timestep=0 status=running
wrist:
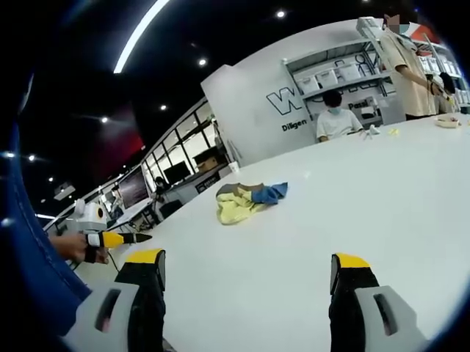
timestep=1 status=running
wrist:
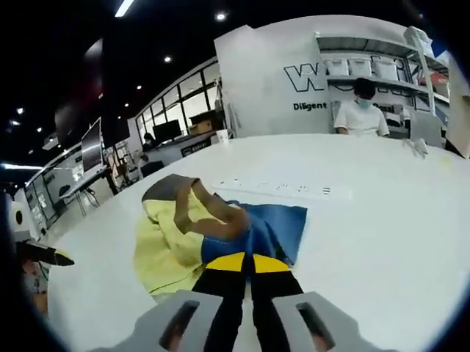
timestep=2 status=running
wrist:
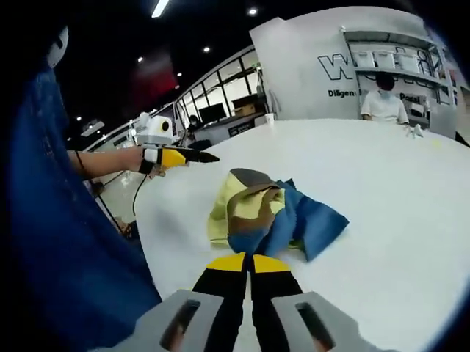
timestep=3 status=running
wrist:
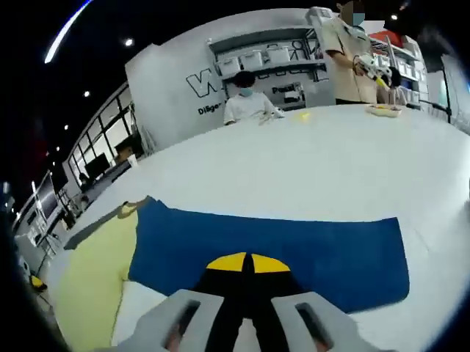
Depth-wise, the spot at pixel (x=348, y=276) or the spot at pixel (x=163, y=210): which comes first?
the spot at pixel (x=348, y=276)
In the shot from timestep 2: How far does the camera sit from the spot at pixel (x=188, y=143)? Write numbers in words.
three hundred thirty-six centimetres
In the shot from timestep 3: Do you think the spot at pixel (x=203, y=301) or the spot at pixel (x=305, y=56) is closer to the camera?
the spot at pixel (x=203, y=301)
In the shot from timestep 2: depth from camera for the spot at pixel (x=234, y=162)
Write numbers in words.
fifty-eight centimetres
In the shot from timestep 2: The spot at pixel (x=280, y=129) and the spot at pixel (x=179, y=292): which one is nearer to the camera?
the spot at pixel (x=179, y=292)
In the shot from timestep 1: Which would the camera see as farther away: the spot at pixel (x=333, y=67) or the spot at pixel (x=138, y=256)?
the spot at pixel (x=333, y=67)
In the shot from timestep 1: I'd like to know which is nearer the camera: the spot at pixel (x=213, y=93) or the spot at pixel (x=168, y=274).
the spot at pixel (x=168, y=274)
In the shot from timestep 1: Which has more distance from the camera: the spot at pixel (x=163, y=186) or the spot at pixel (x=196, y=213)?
the spot at pixel (x=163, y=186)
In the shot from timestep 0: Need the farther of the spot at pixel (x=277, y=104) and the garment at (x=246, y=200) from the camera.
the spot at pixel (x=277, y=104)
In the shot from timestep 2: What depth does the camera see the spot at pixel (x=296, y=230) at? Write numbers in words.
twenty centimetres
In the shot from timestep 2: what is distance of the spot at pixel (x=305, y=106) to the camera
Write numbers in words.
two hundred forty-two centimetres
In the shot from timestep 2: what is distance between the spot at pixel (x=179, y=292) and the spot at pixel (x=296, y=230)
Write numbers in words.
eighteen centimetres
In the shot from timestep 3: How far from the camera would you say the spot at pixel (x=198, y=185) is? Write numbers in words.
twenty-six centimetres
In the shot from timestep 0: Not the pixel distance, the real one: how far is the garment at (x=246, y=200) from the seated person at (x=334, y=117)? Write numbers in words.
one hundred fifty-five centimetres
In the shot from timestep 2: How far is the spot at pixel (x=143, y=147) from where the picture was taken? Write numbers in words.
twenty-eight centimetres
